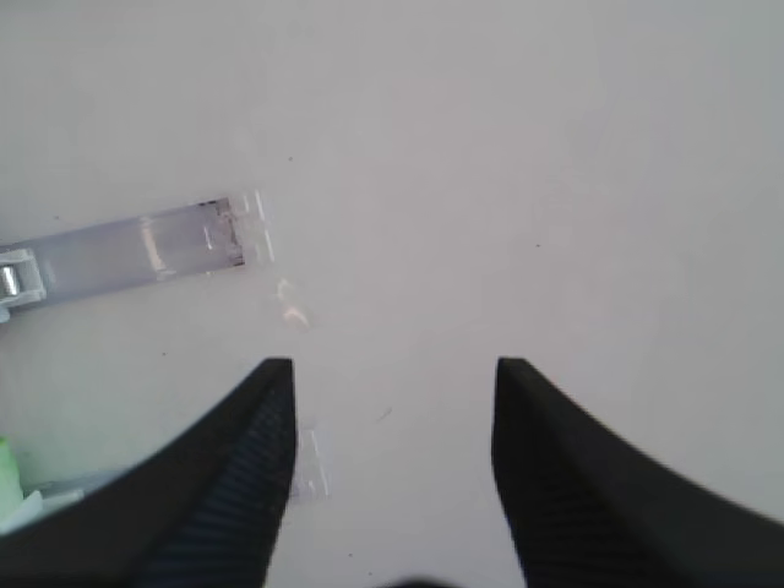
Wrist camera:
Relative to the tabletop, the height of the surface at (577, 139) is 0.0 inches.
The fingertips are 7.2 inches off the tabletop.
